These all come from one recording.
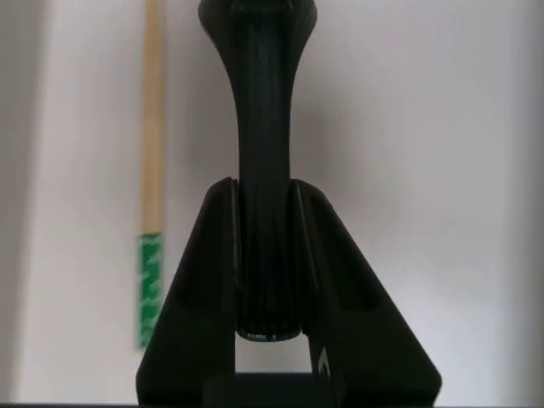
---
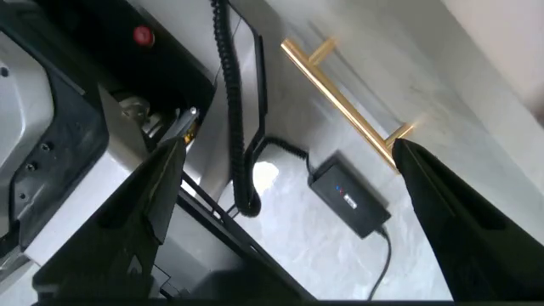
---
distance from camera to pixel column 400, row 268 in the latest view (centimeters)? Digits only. 79.1
